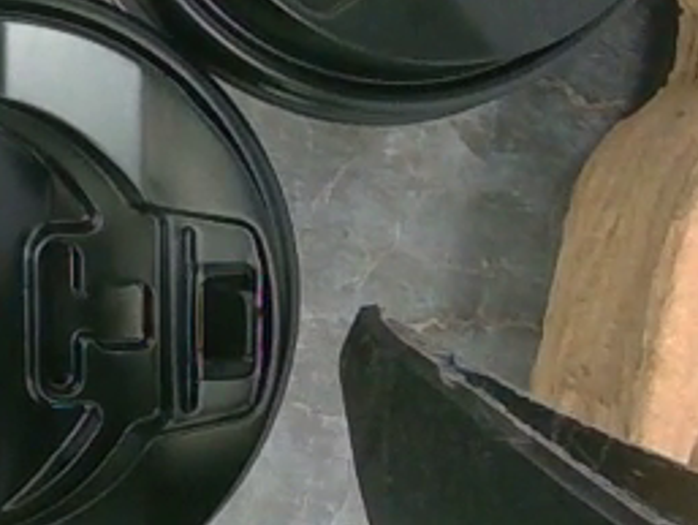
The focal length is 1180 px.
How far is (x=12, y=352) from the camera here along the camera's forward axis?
0.466ft

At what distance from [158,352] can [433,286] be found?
0.155 metres

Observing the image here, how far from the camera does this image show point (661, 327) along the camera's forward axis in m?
0.224

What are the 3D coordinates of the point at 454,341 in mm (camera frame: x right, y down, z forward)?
(23, 19, 300)

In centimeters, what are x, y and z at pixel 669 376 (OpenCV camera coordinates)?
(5.3, 1.9, 22.6)

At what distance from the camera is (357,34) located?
15.7 cm

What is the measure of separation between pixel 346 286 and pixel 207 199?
5.54 inches

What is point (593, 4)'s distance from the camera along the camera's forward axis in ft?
0.561

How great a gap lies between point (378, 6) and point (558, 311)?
114mm

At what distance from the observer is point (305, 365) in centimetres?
28.8

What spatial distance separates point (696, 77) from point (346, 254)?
0.083m

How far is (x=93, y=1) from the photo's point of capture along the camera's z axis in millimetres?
146

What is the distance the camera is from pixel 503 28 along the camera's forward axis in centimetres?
16.6

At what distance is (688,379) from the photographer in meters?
0.227

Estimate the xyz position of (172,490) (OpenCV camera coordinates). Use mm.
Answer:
(-23, 29, 151)

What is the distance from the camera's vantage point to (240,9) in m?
0.156

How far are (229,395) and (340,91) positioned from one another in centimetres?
4.5
